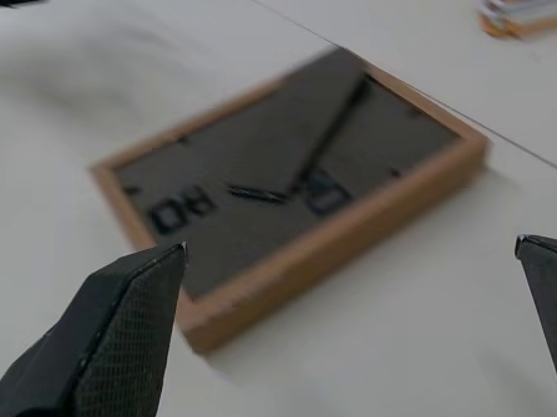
Q: Which is further into the scene, the point at (105, 413) or the point at (126, 67)?
A: The point at (126, 67).
Q: Could you tell me how far apart the point at (420, 140) and the point at (332, 379) really are?
A: About 11.0 centimeters.
Q: At what distance from the camera does the point at (269, 379) appear?
A: About 17.2 centimeters.
Q: Order the point at (242, 311) and the point at (420, 140) by distance to the camera: which is closest?
A: The point at (242, 311).
Q: Find the distance between the point at (332, 379) and the camera.
A: About 16.8 centimeters.
Q: How far away from the viewer does the point at (423, 87) sit?
A: About 27.0 centimeters.
Q: how far away is the point at (105, 413) from the point at (242, 311)
A: About 11.6 centimeters.
